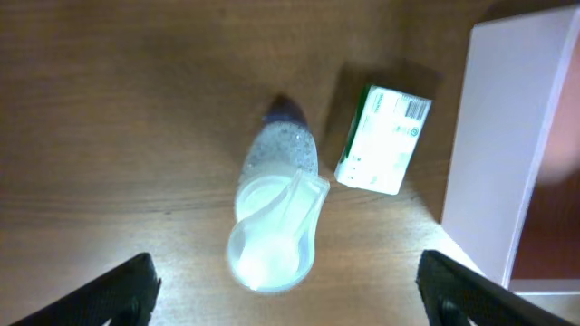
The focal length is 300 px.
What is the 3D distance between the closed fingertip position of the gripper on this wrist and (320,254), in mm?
229

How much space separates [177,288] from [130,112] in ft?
0.649

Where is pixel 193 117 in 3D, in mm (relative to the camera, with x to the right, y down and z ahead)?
(-89, -42, 266)

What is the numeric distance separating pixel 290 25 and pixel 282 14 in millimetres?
11

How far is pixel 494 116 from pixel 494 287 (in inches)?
7.42

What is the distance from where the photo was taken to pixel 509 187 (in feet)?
0.653

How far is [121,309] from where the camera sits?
7.7 centimetres

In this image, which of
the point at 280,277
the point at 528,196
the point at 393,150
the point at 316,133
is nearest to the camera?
the point at 280,277

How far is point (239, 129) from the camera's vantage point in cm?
27.0

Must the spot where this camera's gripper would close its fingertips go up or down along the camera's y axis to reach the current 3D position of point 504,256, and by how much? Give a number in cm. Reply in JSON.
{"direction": "down", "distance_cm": 3.2}

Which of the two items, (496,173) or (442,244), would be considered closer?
(496,173)

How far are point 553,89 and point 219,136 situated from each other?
240 mm

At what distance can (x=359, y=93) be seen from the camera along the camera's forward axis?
260mm

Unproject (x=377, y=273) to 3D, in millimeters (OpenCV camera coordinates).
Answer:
(94, 120, 322)

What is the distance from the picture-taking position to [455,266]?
7.9cm

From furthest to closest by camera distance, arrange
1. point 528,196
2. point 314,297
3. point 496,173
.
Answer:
point 314,297 → point 496,173 → point 528,196

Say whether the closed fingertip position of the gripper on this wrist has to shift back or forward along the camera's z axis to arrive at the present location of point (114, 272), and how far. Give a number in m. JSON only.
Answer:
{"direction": "back", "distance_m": 0.018}

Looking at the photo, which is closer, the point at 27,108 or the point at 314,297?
the point at 27,108

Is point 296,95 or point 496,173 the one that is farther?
point 296,95

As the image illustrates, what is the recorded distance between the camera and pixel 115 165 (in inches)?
11.06

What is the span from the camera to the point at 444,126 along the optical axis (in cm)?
26.9

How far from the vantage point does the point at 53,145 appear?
27.5 cm

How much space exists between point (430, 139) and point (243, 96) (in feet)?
0.580

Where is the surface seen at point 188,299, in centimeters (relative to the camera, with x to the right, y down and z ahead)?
(-11.8, 15.4, 33.3)

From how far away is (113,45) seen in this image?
0.247m

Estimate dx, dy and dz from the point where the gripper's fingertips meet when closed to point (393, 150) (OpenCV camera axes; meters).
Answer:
(0.087, -0.045, 0.153)

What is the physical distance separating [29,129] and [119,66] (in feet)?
0.359
